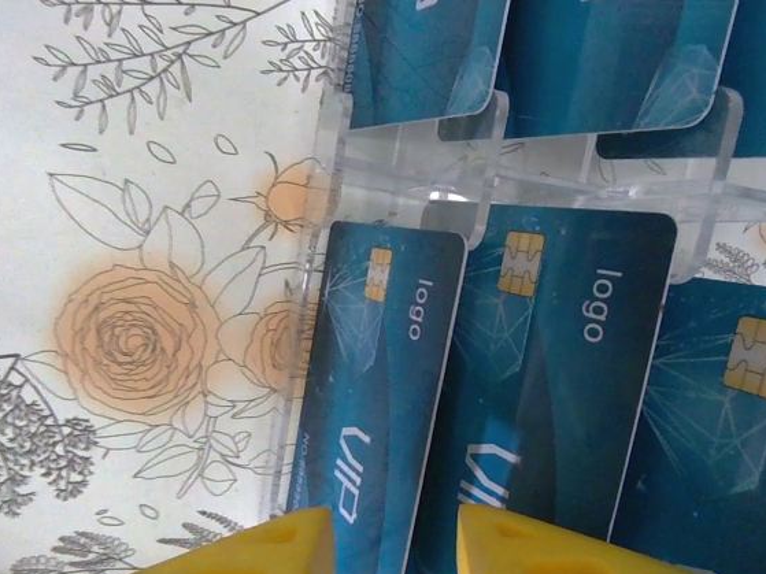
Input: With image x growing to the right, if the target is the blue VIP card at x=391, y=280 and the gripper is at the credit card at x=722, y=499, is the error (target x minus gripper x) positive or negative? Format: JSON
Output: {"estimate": "negative"}
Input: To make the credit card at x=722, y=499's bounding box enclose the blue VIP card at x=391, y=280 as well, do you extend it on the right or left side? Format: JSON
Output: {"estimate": "left"}
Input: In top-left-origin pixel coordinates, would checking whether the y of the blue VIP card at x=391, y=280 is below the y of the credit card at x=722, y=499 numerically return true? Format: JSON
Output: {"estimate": "yes"}
